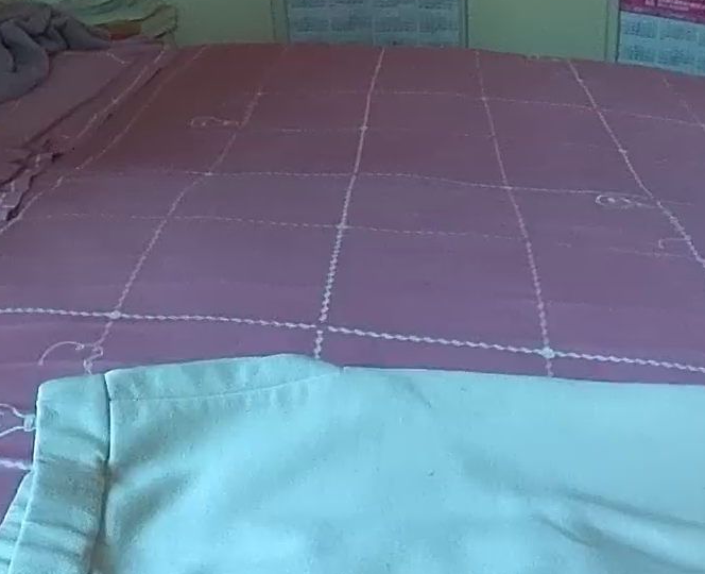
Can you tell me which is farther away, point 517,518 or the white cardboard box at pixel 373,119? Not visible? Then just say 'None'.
None
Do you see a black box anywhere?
No
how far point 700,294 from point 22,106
867 mm
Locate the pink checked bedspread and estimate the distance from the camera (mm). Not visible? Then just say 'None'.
390,208, 711 mm
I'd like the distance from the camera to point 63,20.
1215 mm
